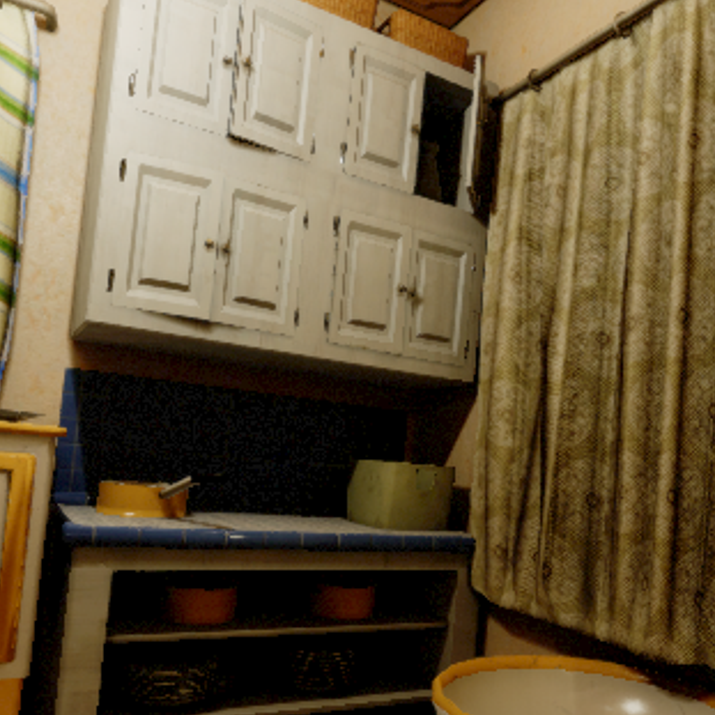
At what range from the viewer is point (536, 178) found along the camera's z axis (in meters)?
2.43

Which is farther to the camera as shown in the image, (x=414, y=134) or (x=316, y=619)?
(x=414, y=134)

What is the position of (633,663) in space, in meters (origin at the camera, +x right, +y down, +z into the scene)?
(0.74, 0.82, 1.82)

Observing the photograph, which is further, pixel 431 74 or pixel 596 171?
pixel 431 74

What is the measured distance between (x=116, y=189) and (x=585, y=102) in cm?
139

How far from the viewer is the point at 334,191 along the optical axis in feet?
8.17

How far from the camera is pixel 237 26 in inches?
94.3

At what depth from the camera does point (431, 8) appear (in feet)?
10.5

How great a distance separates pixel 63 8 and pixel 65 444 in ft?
4.69

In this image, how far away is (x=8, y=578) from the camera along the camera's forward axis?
1834mm

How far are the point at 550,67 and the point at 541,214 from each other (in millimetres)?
449

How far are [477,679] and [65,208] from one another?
6.49 ft

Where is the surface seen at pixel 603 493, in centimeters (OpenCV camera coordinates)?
(69, 38, 194)

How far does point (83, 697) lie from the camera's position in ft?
6.20

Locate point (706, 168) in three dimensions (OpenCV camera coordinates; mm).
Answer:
(864, -458, 1778)

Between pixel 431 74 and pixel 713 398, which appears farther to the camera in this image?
pixel 431 74

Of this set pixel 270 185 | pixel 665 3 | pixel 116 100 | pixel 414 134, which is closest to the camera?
pixel 665 3

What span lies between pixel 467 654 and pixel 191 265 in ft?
5.00

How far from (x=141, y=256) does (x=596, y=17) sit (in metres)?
1.61

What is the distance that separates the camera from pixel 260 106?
2376 mm

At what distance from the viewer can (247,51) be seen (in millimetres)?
2369

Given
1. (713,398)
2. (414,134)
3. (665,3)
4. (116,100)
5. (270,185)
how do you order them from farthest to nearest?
(414,134) > (270,185) > (116,100) > (665,3) > (713,398)

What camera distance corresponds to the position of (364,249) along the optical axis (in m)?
2.50
